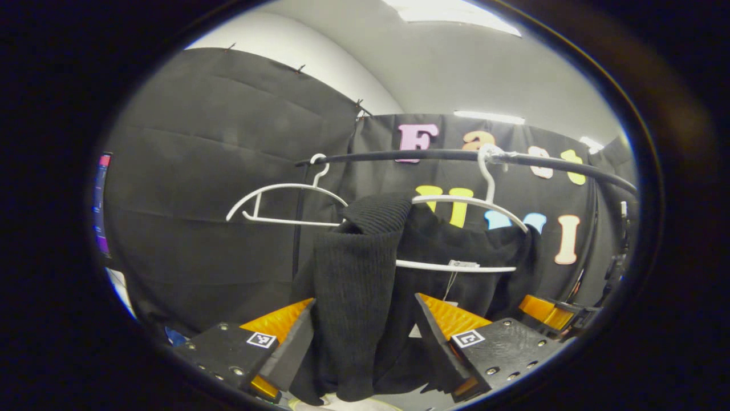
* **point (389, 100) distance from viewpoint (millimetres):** 2622
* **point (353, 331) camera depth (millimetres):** 117
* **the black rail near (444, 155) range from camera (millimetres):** 267
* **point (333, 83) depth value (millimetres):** 1551
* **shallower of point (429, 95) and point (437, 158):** point (437, 158)
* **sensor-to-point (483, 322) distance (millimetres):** 75
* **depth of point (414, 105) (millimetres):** 2985
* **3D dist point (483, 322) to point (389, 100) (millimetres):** 3371
